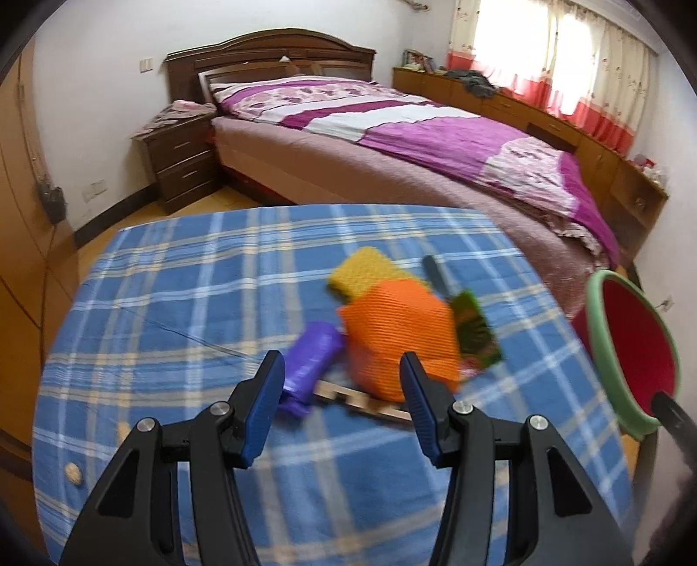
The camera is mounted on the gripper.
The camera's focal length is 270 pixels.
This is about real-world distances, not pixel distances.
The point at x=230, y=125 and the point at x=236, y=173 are 29.0 centimeters apart.
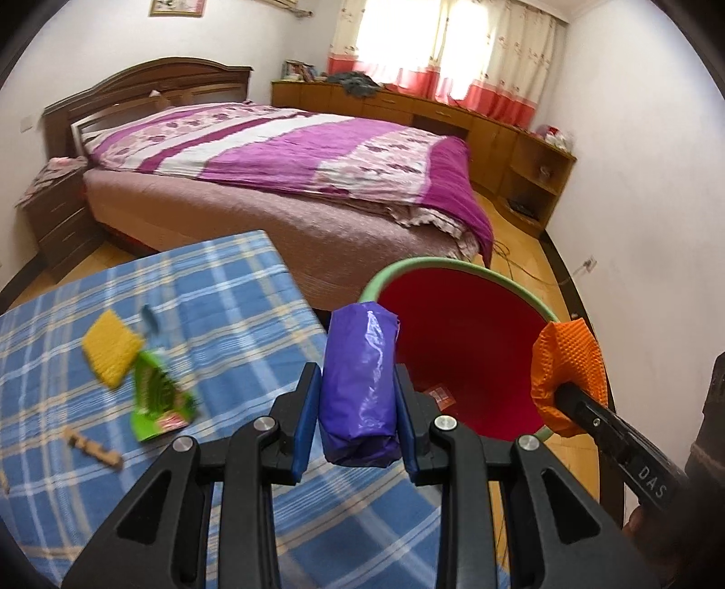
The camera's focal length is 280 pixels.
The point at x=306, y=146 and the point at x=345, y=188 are 50.8 centimeters apart.
